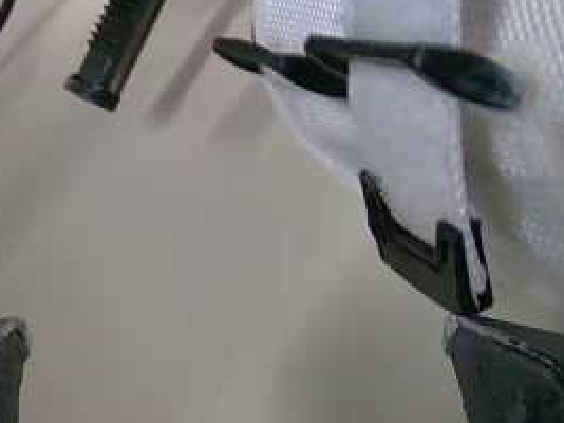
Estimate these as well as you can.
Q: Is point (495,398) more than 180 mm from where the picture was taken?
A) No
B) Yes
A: A) No
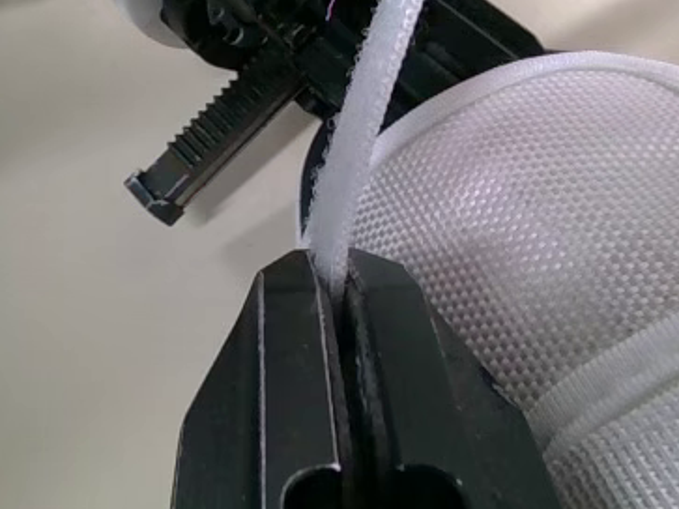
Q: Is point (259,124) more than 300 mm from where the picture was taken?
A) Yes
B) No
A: B) No
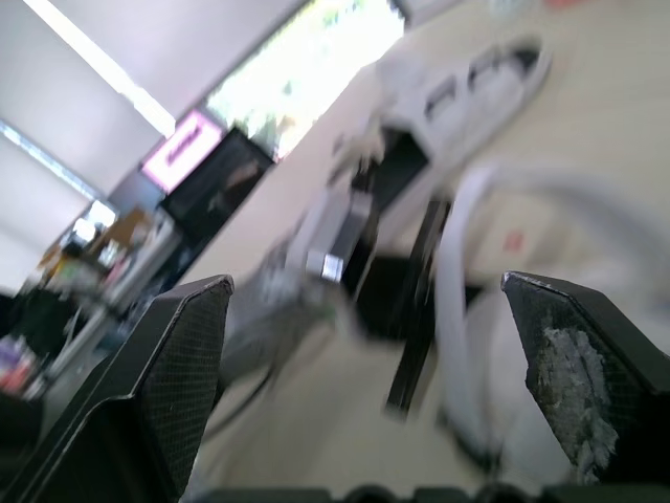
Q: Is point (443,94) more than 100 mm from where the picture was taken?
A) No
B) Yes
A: B) Yes
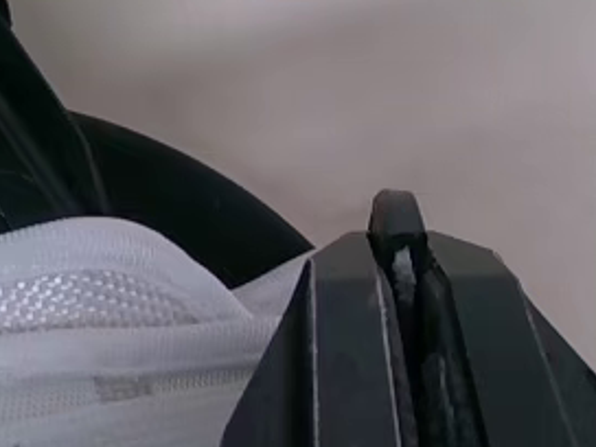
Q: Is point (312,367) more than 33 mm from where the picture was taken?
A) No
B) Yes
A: B) Yes
